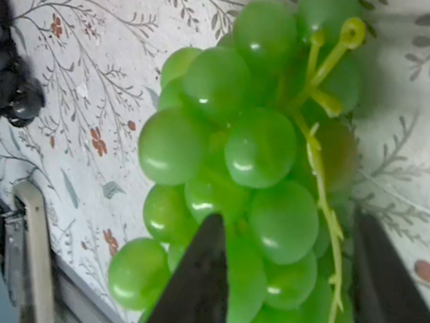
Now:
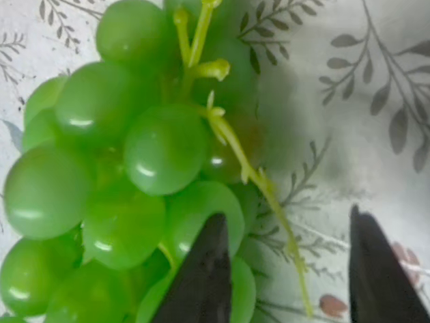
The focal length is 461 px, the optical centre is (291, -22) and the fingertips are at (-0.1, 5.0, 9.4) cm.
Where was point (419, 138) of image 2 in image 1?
out of view
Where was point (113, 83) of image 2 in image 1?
[230, 68]
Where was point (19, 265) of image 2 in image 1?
[155, 203]
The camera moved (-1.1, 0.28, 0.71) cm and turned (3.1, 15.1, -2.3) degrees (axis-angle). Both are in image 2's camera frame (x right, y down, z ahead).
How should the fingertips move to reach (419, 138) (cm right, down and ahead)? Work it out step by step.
In image 1: out of view, so can't triangulate
Depth ≈ 11.5 cm
Right of the camera ≈ 3.2 cm
Down from the camera ≈ 3.7 cm
Offset = (right, down, depth) - fingertips = (3.2, 3.7, 11.5) - (-0.1, 5.0, 9.4) = (3.3, -1.3, 2.1) cm
Would the fingertips close on that exact spot? no
